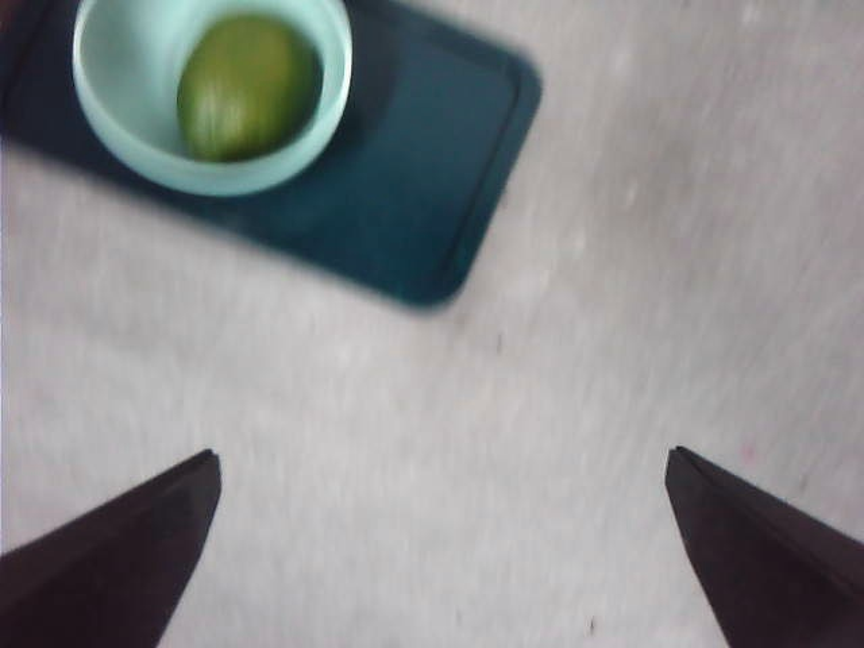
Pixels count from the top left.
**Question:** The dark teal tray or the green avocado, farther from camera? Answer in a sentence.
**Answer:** Out of the dark teal tray and the green avocado, the one further from the camera is the dark teal tray.

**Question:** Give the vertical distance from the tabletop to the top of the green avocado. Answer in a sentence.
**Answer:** The top of the green avocado is 56 mm above the tabletop.

